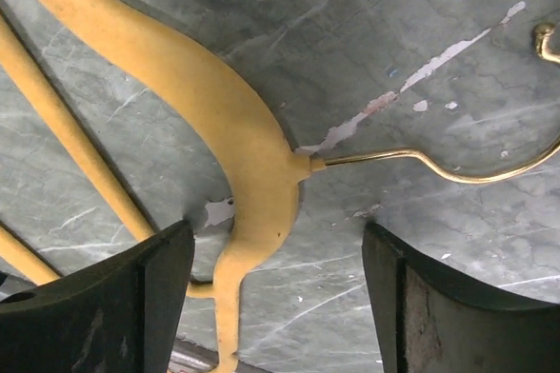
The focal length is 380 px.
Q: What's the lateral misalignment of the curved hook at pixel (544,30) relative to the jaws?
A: 6.5 centimeters to the right, more or less.
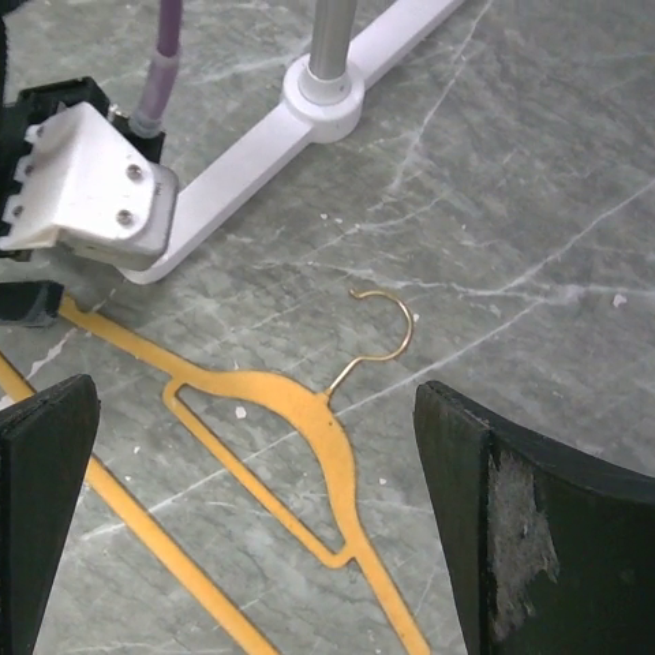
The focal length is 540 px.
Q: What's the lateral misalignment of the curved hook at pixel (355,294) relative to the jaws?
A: 5.6 centimeters to the right, more or less.
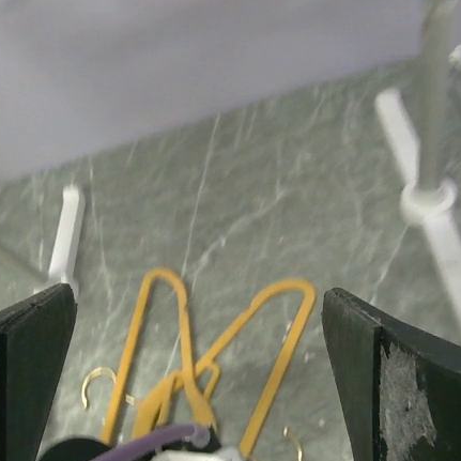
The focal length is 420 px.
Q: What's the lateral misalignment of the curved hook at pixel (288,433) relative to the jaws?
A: 7.7 centimeters to the right, more or less.
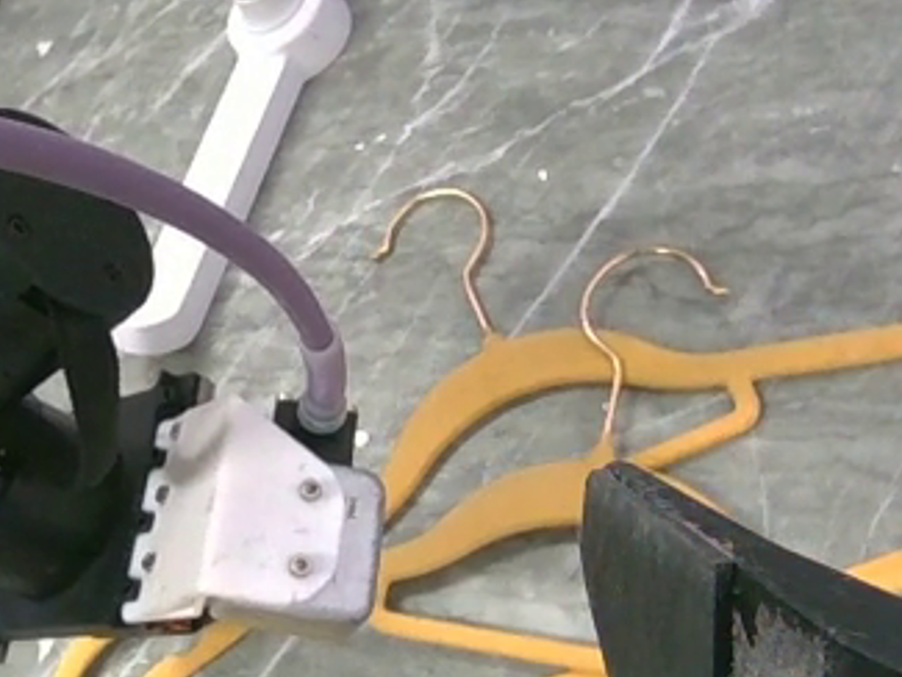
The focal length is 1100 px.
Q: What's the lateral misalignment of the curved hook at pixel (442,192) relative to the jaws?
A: 6.2 centimeters to the right, more or less.
